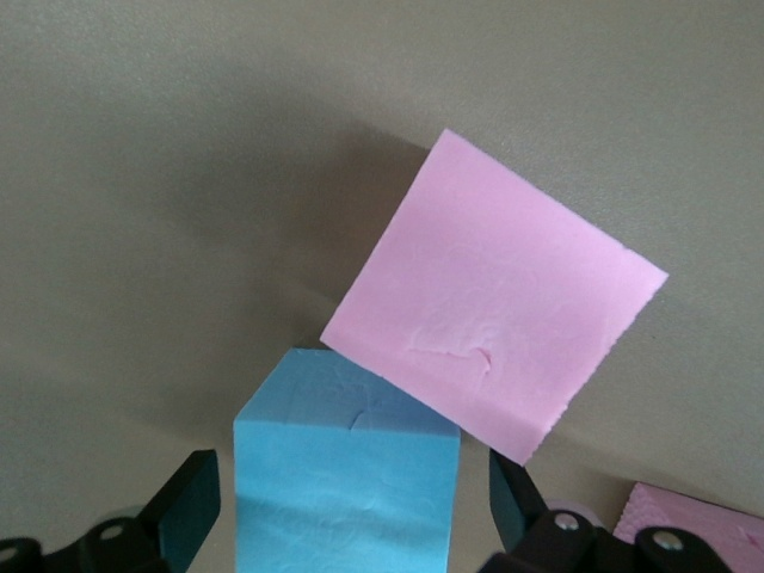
### Figure out the three-component gripper-frame offset to the pink block located at (490, 301). Give it in centimeters.
right by 3.5, up by 6.3, back by 4.8

